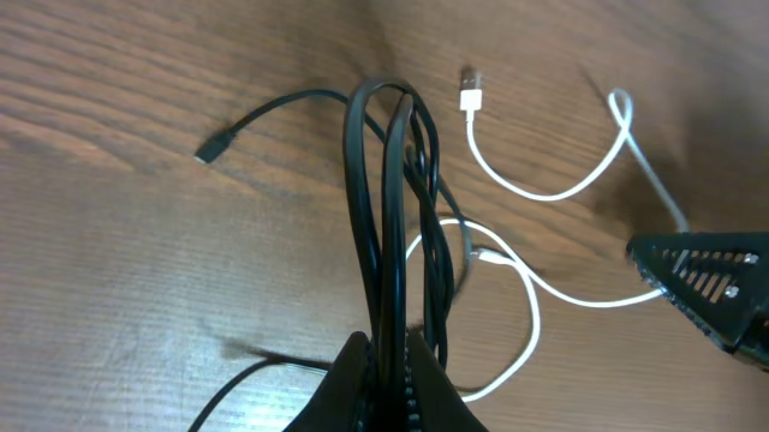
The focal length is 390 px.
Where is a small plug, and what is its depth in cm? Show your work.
Position in the image: (218, 143)
Endpoints: (199, 161), (230, 130)
Size in pixels = √((230 - 199)² + (161 - 130)²) = 44 px
Real size ≈ 2.7 cm
Depth = focal length · real size / size in pixels = 390 · 2.7 / 44 = 23.9 cm
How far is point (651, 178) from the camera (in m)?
0.334
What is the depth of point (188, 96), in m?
0.238
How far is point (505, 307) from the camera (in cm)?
29.5
